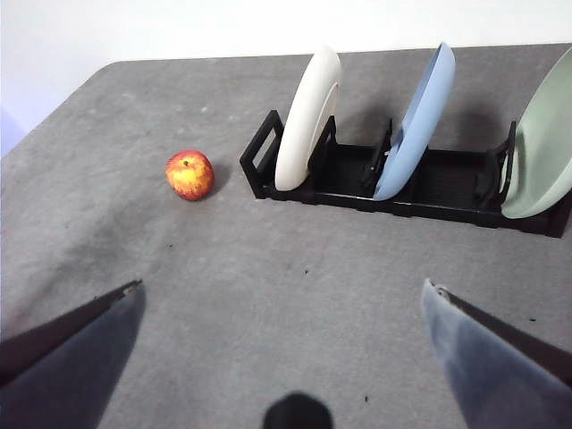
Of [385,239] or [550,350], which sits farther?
[385,239]

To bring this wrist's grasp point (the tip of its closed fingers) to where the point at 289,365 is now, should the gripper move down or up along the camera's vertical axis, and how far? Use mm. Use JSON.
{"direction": "down", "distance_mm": 137}

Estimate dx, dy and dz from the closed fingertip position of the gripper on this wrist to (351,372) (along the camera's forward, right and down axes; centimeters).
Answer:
(28.0, 6.0, 13.7)

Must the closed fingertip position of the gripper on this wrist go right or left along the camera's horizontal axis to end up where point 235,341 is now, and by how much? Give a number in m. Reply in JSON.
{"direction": "left", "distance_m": 0.066}

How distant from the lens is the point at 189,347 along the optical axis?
18.65 inches

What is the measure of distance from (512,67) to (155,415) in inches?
27.86

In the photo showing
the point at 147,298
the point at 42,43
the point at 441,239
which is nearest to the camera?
the point at 441,239

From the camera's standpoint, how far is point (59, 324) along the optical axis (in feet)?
0.305

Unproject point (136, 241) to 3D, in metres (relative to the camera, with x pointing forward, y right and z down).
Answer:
(0.610, -0.237, 0.043)

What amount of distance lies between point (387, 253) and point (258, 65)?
0.551 m

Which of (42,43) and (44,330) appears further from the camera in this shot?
(42,43)

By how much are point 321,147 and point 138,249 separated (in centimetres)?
30.9

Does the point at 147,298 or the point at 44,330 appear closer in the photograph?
the point at 44,330

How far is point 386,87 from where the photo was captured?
70.1cm

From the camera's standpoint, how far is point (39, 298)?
0.583 metres

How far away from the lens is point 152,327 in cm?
50.4

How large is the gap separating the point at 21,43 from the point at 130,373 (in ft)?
3.536

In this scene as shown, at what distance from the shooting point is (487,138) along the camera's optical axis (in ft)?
1.869

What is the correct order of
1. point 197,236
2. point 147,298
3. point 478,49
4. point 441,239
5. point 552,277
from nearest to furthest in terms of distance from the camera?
point 552,277, point 441,239, point 147,298, point 197,236, point 478,49

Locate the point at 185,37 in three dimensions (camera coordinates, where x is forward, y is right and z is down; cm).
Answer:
(92.5, -24.6, -40.3)

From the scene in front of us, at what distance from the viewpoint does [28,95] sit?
1285 mm

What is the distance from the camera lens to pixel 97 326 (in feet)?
0.323

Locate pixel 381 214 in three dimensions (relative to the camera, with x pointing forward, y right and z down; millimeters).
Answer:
(534, 117, 1)

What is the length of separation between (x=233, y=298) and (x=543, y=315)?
33.8 cm

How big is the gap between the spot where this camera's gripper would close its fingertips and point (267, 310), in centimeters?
35.9

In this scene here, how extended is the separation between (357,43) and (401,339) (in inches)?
23.31

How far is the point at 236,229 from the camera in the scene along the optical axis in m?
0.577
